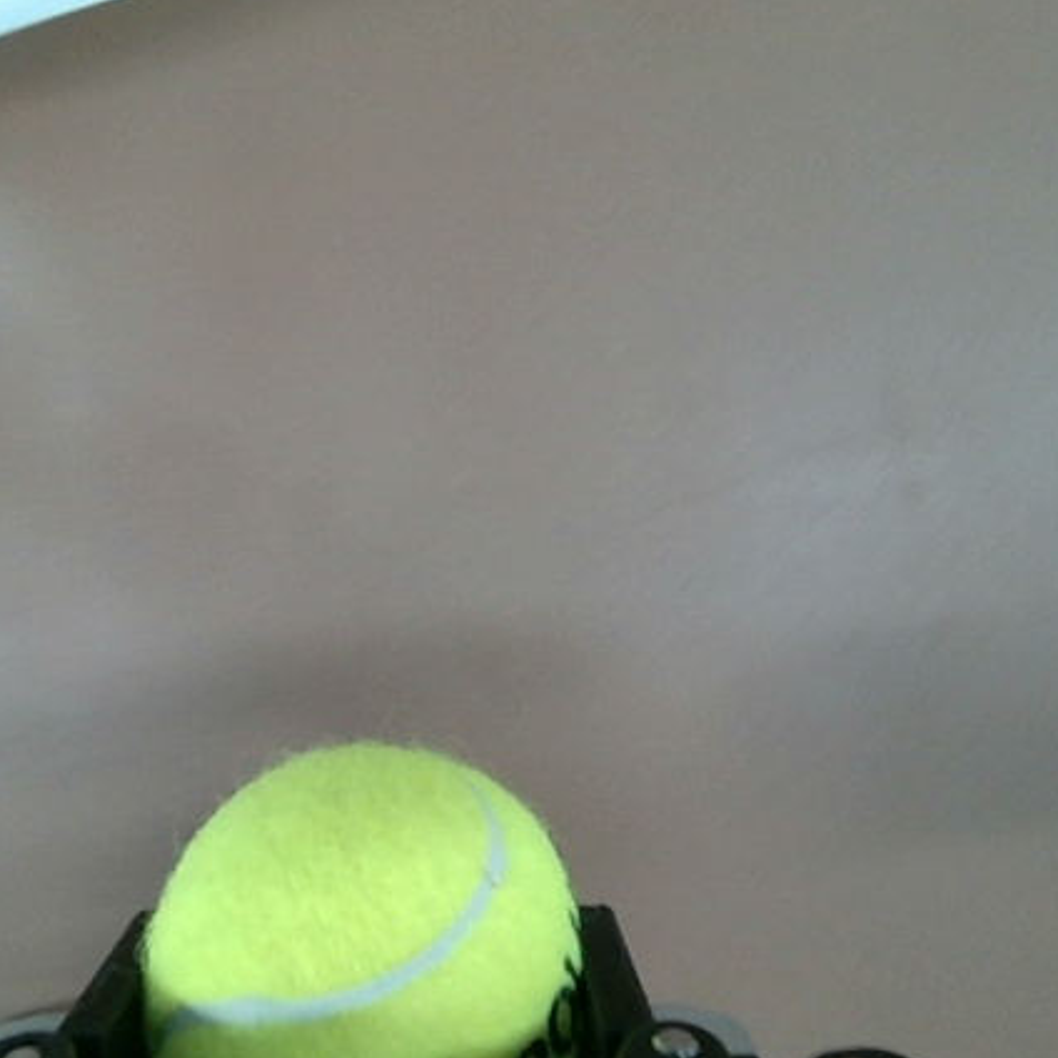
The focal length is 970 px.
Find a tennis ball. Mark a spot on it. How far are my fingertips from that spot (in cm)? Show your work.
Where the fingertips would meet: pixel (374, 946), depth ≈ 16.4 cm
Tennis ball: pixel (363, 941), depth ≈ 11.5 cm
Forward = object depth − fingertip depth = 11.5 − 16.4 = -4.9 cm
Right of the fingertips ≈ 0.2 cm
Down from the fingertips ≈ -1.9 cm
Straight-line distance = √(forward² + right² + down²) = √((-4.9)² + 0.2² + (-1.9)²) = 5.3 cm
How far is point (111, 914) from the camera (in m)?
0.347
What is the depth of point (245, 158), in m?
0.346
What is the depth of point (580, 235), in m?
0.330
